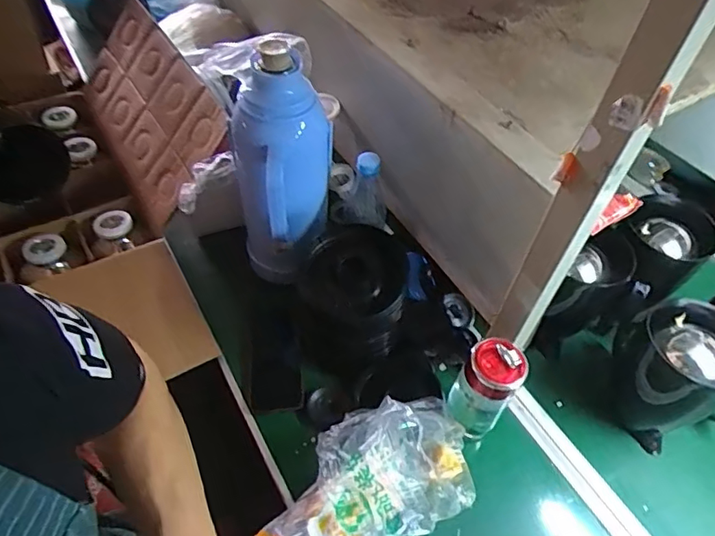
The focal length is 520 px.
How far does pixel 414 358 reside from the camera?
73.0 centimetres

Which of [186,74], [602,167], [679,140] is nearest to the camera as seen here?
[602,167]

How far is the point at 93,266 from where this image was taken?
77.6cm

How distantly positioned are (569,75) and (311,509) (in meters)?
0.64

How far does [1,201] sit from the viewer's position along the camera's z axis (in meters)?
0.80

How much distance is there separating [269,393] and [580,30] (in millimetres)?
737

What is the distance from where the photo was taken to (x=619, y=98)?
424 millimetres

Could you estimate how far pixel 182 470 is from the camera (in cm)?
43.8

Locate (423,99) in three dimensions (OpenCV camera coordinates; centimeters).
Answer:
(11.3, -28.9, 89.3)

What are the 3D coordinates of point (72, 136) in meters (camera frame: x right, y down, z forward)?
(-0.517, -0.239, 0.946)

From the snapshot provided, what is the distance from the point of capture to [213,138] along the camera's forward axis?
2.512 ft

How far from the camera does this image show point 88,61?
3.999 feet

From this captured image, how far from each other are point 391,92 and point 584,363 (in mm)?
543

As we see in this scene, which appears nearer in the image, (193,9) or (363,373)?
(363,373)

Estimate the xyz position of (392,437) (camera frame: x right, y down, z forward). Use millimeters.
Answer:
(39, 192, 590)

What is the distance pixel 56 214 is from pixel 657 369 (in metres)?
0.91

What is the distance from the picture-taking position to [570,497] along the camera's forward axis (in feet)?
2.23

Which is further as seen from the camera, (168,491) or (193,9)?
(193,9)

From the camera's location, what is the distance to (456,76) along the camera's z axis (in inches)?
27.33

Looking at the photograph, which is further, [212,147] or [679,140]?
[679,140]

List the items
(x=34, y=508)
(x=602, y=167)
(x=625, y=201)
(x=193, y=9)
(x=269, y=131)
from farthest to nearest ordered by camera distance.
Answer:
(x=193, y=9)
(x=269, y=131)
(x=625, y=201)
(x=602, y=167)
(x=34, y=508)

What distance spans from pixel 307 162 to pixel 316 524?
0.45 meters

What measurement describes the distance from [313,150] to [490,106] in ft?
0.77
